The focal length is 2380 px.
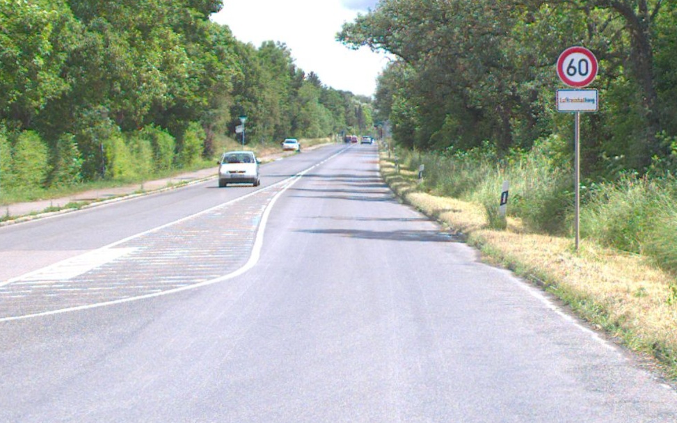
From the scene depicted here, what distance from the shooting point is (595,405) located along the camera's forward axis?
14.8 meters

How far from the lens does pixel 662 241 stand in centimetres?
3477

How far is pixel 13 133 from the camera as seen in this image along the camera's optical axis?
76033mm

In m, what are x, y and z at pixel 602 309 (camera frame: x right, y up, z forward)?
(2.55, -0.94, 22.99)

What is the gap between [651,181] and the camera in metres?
44.5

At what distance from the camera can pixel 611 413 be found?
14.3 meters

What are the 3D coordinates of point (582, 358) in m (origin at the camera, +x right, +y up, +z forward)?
(1.86, -1.11, 18.12)

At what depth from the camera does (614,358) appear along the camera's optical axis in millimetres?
18147

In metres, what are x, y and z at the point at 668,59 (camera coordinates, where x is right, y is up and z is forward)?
(6.28, 2.87, 45.14)

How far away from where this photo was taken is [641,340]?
64.4 feet

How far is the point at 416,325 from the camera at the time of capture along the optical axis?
836 inches

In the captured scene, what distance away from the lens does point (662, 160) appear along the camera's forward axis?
44.6 metres
